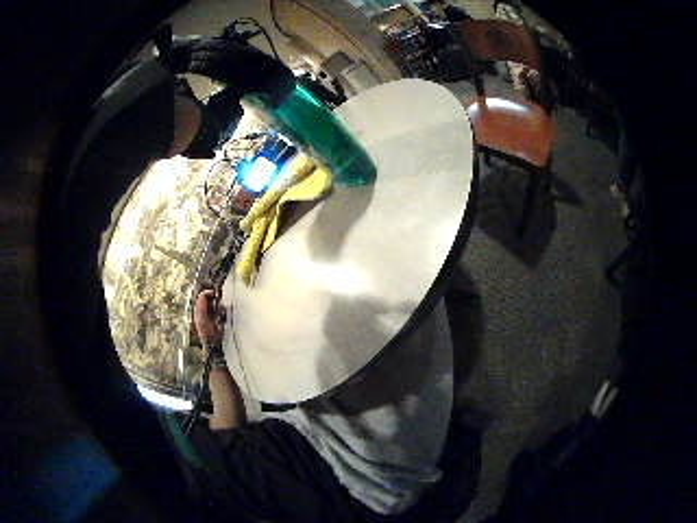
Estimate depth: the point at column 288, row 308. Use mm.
roughly 147 millimetres
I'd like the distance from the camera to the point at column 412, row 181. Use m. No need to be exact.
roughly 0.11 metres
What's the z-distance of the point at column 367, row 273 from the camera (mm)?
roughly 106 millimetres
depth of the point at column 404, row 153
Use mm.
roughly 132 millimetres
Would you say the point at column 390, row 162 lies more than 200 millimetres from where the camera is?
no
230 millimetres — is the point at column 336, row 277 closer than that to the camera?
yes
